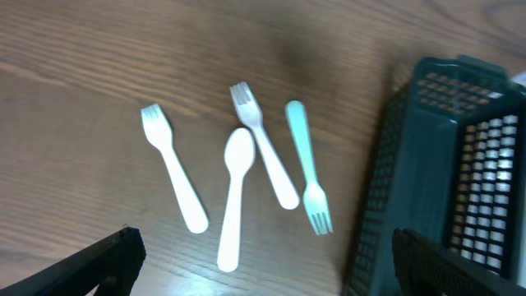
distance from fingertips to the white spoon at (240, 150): 0.220 m
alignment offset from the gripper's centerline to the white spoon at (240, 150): left 0.028 m / down 0.067 m
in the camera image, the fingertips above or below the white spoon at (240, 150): below
